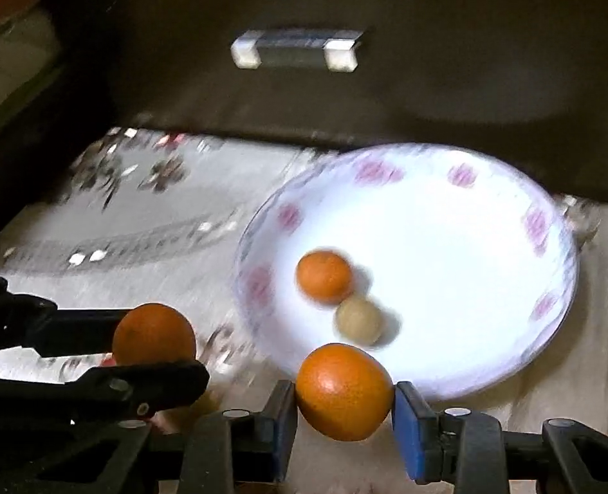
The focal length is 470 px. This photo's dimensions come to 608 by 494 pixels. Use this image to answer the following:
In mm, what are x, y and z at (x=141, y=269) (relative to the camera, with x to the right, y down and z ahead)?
(-111, 14, 313)

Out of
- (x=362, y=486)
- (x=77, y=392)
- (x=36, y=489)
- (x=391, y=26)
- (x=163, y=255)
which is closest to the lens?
(x=36, y=489)

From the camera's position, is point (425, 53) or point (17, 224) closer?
point (425, 53)

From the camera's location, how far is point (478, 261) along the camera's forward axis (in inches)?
10.06

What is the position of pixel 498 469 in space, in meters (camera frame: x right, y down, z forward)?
(0.032, 0.037, 0.069)

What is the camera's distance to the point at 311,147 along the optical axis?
0.367 m

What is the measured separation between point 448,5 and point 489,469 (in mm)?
252

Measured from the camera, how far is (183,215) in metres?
0.344

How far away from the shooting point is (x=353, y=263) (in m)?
0.274

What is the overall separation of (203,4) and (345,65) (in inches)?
4.78

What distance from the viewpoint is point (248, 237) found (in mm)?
268

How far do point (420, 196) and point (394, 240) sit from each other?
0.124ft

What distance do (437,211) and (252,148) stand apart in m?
0.165

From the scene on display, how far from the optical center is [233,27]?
31.6 centimetres

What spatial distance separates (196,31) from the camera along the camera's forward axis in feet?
1.087

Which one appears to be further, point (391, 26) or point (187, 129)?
point (187, 129)

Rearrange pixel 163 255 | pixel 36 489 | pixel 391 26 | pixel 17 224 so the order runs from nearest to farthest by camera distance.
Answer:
pixel 36 489 → pixel 391 26 → pixel 163 255 → pixel 17 224

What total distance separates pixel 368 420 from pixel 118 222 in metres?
0.285

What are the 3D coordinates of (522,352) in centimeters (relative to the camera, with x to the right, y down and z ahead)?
(9.3, 4.5, 18.5)

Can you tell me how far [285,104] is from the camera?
0.349 meters

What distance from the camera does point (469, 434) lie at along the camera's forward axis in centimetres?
8.5

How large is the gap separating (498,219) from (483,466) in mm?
217

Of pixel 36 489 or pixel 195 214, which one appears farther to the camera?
pixel 195 214
